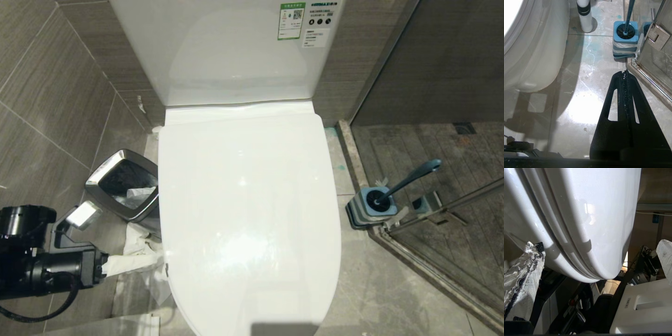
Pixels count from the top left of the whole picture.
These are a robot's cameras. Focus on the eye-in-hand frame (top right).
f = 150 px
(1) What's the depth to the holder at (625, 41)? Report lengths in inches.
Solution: Looks like 21.7in.
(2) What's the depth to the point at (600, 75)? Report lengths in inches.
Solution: Looks like 27.8in.
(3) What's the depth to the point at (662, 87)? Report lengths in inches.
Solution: Looks like 23.5in.
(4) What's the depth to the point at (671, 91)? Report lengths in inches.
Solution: Looks like 22.7in.
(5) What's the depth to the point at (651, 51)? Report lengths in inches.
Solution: Looks like 19.7in.
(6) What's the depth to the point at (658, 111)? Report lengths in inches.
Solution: Looks like 24.2in.
